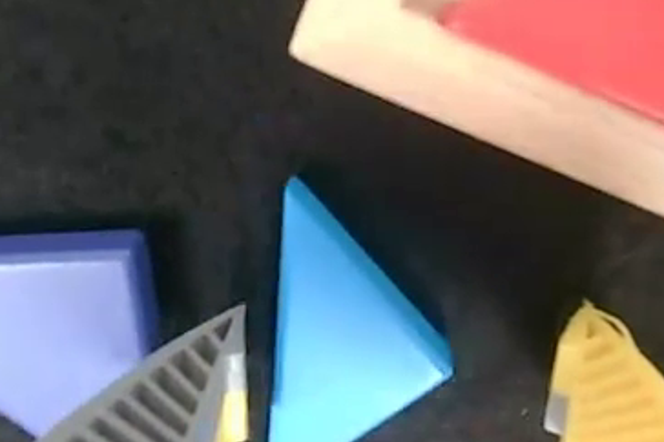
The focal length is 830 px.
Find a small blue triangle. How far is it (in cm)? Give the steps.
Location: (345, 324)
Endpoints: (273, 334), (450, 346)
Span in the image = √((450 - 273)² + (346 - 334)²) = 177 px
Real span ≈ 2.6 cm
Depth = focal length × real span / span in the image = 830 × 2.6 / 177 = 12.2 cm
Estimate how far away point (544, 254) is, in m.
0.12
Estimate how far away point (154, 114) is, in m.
0.11
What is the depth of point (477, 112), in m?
0.10
